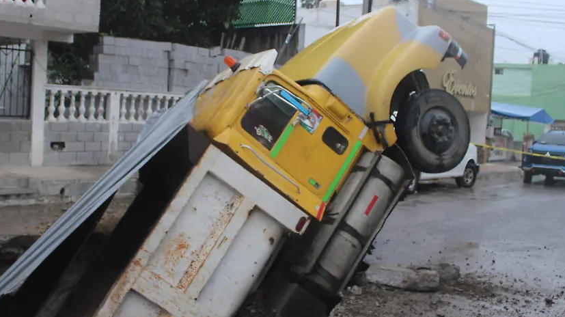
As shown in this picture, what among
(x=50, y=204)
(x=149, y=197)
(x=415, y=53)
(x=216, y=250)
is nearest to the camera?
(x=216, y=250)

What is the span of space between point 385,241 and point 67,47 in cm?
1020

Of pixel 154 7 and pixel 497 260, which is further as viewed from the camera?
pixel 154 7

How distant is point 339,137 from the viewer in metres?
5.83

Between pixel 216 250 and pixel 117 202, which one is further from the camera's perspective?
pixel 117 202

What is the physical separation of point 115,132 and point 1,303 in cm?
808

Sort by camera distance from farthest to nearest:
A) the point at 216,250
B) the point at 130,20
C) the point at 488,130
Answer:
the point at 488,130 > the point at 130,20 > the point at 216,250

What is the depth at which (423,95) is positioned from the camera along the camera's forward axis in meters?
6.57

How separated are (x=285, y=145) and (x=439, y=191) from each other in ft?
40.6

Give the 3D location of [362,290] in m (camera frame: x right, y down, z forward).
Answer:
(0.71, 1.17, 6.19)

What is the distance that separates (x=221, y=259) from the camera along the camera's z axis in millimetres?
5160

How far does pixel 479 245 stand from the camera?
33.0ft

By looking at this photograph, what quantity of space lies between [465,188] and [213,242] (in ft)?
46.9

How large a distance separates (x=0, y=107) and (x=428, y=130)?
9624 millimetres

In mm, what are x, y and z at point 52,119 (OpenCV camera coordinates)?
(-4346, -745, 13003)

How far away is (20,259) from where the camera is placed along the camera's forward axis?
18.0 feet

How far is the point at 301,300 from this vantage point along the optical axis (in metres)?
5.88

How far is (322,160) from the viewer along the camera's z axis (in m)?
5.67

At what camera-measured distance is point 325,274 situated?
591 centimetres

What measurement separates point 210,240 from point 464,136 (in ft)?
9.62

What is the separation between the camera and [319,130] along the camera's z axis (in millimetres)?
5709

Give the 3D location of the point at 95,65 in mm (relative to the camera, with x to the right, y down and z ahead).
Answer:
(-3740, -1852, 13850)

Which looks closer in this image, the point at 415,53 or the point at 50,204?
the point at 415,53
